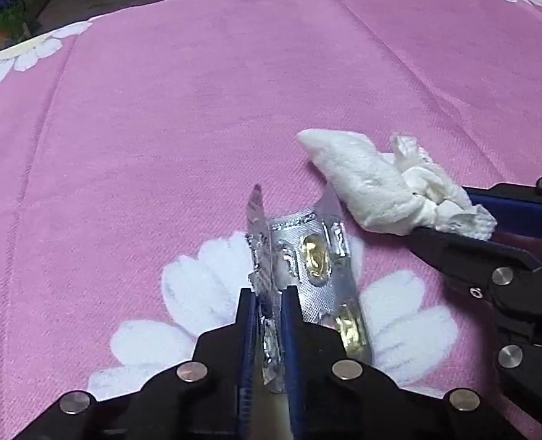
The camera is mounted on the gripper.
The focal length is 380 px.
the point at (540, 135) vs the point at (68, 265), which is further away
the point at (540, 135)
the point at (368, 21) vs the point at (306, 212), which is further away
the point at (368, 21)
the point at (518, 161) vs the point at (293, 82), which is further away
the point at (293, 82)
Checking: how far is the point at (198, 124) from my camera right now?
20.0 cm
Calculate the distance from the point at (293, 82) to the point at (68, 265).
16.2 cm
